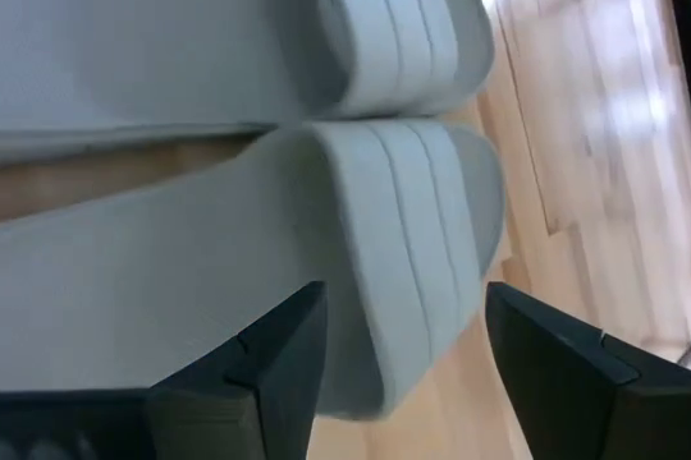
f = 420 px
The planar move that aligns the end effector with the light grey rubber slide at 103,74 is 0.103 m left and 0.056 m up.
In the gripper's forward direction, the gap from the tips to the light grey rubber slide at 103,74 measures 0.051 m.
